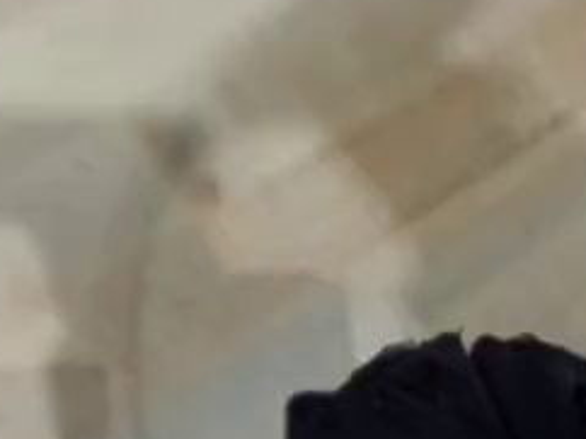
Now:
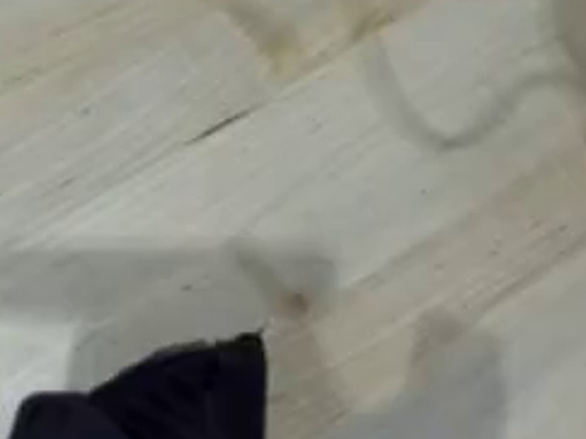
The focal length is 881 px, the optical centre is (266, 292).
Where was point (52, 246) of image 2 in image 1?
out of view
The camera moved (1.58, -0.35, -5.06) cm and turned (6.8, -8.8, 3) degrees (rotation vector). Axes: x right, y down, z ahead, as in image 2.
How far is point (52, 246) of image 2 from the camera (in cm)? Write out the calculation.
Match in image 1: out of view, so can't triangulate
Estimated depth ≈ 37.1 cm
